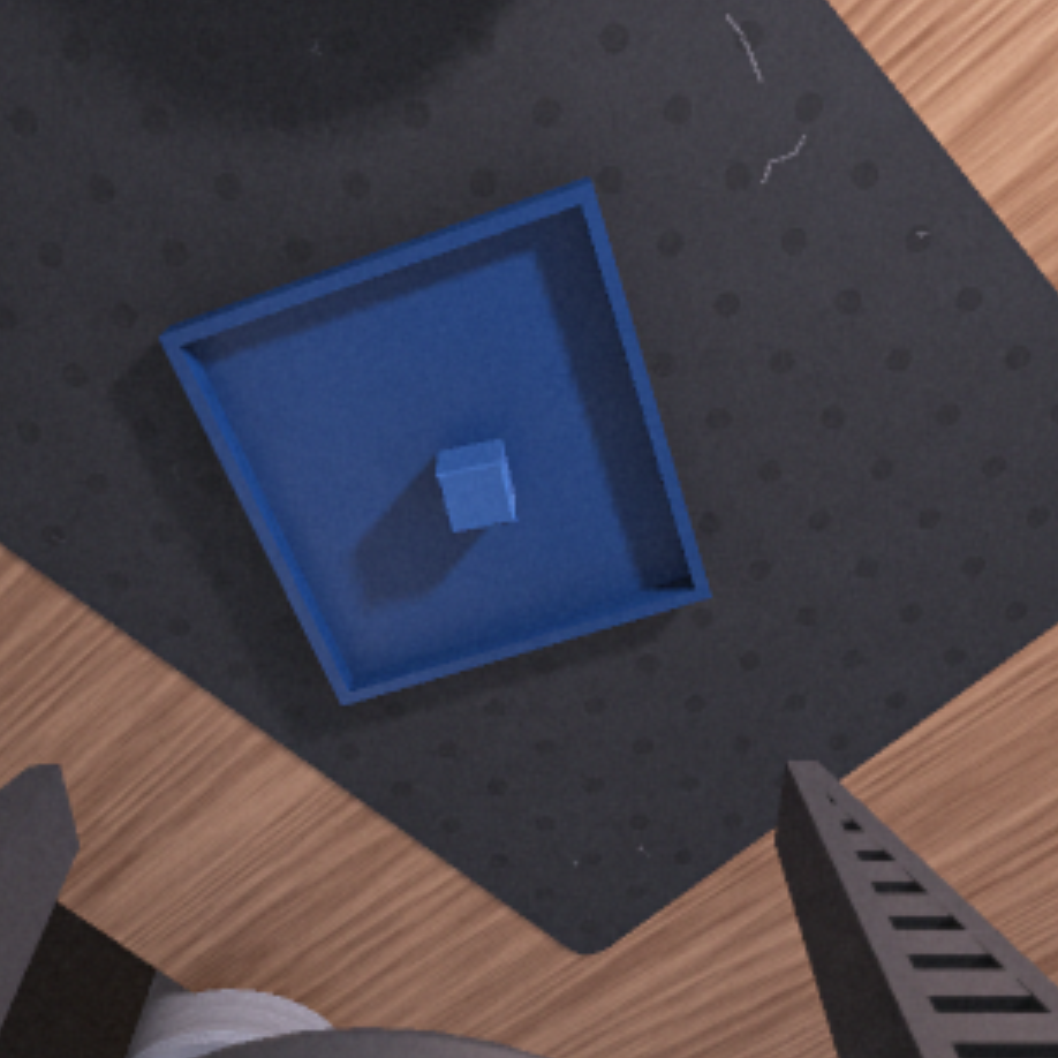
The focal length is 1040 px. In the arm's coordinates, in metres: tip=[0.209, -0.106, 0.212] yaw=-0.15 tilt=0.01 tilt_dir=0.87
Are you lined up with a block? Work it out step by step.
Block: at (475, 485)
Spot straight below the gripper: (459, 399)
Gap right in the image: about 0.005 m
Gap up in the image: about -0.018 m
Image right, in the arm's axes = (cos(yaw), sin(yaw)) = (cos(-0.15), sin(-0.15)) = (0.989, -0.149)
Image up, in the arm's axes = (-sin(yaw), cos(yaw)) = (0.149, 0.989)
Move = gap right * image right + gap up * image up = 0.005 * (0.989, -0.149) + (-0.018) * (0.149, 0.989) = (0.002, -0.019) m
Goal = tip + move = (0.209, -0.106) + (0.002, -0.019) = (0.211, -0.125) m
Length of the move = sqrt(0.002^2 + (-0.019)^2) = 0.019 m
Lined up (within 0.02 m)? 0.019 < 0.02, so yes
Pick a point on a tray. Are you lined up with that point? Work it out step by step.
Tray: at (416, 382)
Spot straight below the gripper: (459, 399)
Gap right in the image: about -0.012 m
Gap up in the image: about 0.005 m
Image right, in the arm's axes = (cos(yaw), sin(yaw)) = (cos(-0.15), sin(-0.15)) = (0.989, -0.149)
Image up, in the arm's axes = (-sin(yaw), cos(yaw)) = (0.149, 0.989)
Move = gap right * image right + gap up * image up = -0.012 * (0.989, -0.149) + 0.005 * (0.149, 0.989) = (-0.011, 0.007) m
Goal = tip + move = (0.209, -0.106) + (-0.011, 0.007) = (0.198, -0.099) m
Length of the move = sqrt((-0.011)^2 + 0.007^2) = 0.013 m
Lined up (within 0.02 m)? 0.013 < 0.02, so yes
